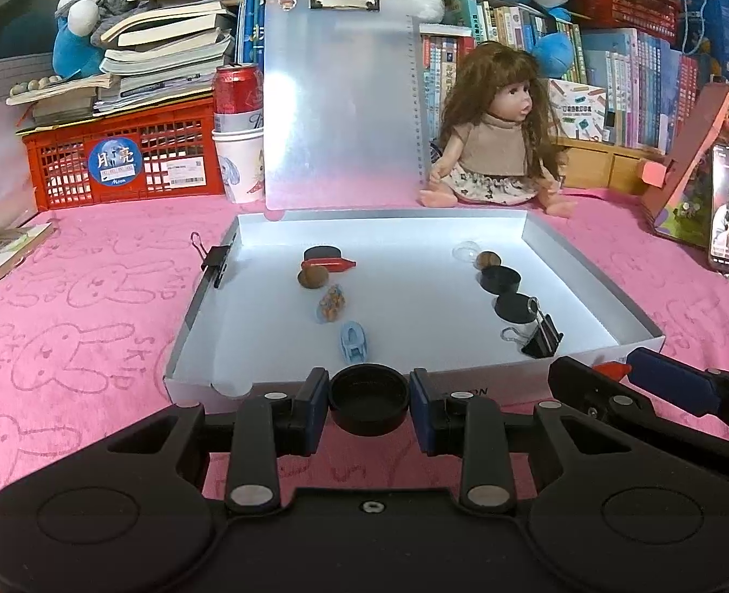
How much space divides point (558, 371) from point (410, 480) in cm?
8.6

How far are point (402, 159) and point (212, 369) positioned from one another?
1.299 ft

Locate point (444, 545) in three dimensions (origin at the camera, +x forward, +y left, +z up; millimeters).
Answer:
(50, -11, -36)

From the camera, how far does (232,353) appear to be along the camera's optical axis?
0.825 feet

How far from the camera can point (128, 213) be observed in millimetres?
499

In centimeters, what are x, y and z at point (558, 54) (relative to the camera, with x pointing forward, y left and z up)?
(50.3, -30.8, 38.1)

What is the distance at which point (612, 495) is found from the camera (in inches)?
2.10

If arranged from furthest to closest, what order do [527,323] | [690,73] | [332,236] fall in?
[690,73]
[332,236]
[527,323]

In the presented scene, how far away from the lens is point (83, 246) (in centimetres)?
40.2

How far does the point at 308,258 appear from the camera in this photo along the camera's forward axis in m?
0.354

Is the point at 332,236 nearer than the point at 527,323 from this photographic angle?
No

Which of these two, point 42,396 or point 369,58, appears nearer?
point 42,396

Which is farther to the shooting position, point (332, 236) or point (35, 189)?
point (35, 189)

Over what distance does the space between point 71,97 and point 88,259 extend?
12.47 inches

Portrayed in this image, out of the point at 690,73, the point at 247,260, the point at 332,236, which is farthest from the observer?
the point at 690,73

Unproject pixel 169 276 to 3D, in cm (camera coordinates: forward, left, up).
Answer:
(34.2, 17.9, 1.7)

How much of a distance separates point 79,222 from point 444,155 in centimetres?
53.2

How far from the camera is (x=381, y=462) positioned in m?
0.189

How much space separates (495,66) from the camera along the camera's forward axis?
43.4cm

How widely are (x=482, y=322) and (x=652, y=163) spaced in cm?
42.6

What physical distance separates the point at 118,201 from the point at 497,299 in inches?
22.68

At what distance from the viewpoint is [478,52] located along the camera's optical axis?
453mm

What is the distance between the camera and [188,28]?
0.426 meters
